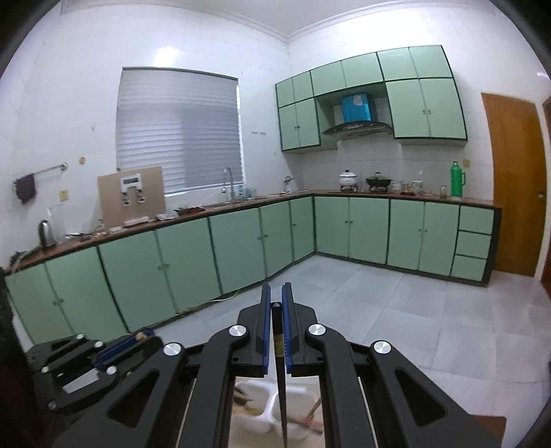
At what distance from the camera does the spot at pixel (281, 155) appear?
Depth: 2.731m.
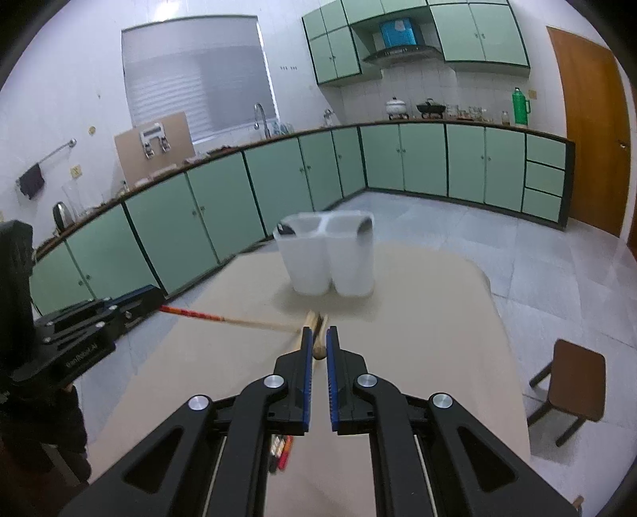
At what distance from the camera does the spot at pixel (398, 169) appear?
Depth: 2.161m.
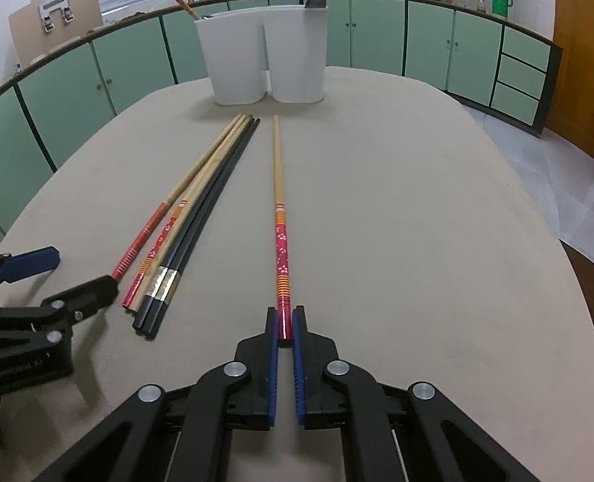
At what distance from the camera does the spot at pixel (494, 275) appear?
Depth: 0.130m.
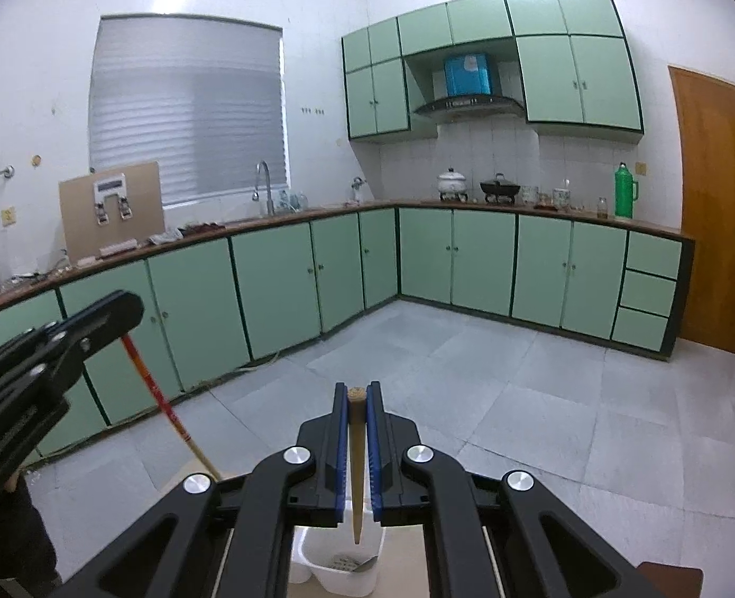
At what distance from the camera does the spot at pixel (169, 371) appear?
Depth: 1.282m.
